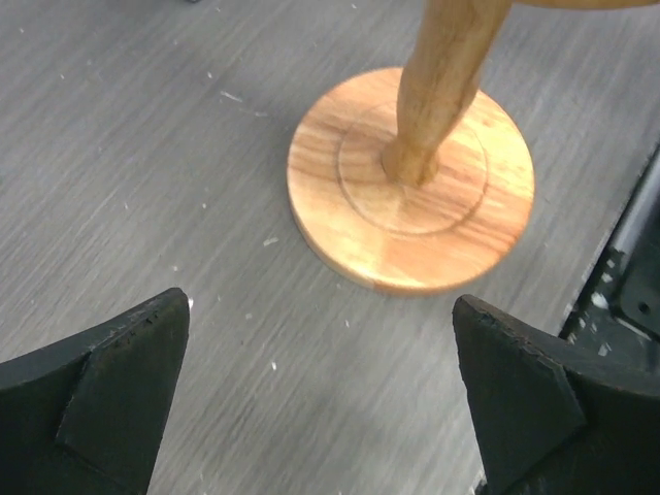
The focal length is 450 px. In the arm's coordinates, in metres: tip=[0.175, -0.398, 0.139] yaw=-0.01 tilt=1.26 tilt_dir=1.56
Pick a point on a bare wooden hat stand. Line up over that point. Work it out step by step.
Bare wooden hat stand: at (409, 180)
Spot straight below the gripper: (320, 358)
Error right in the picture ≈ 0.053 m
Error up in the picture ≈ 0.101 m
Picture right, in the arm's axes = (cos(yaw), sin(yaw)) = (cos(-0.01), sin(-0.01)) = (1.000, -0.010)
Picture up, in the arm's axes = (-sin(yaw), cos(yaw)) = (0.010, 1.000)
Move = error right * picture right + error up * picture up = 0.053 * (1.000, -0.010) + 0.101 * (0.010, 1.000) = (0.054, 0.100) m
New position = tip + move = (0.175, -0.398) + (0.054, 0.100) = (0.229, -0.298) m
Length of the move = sqrt(0.054^2 + 0.100^2) = 0.114 m
Lined up already (within 0.02 m)? 0.114 >= 0.02, so no
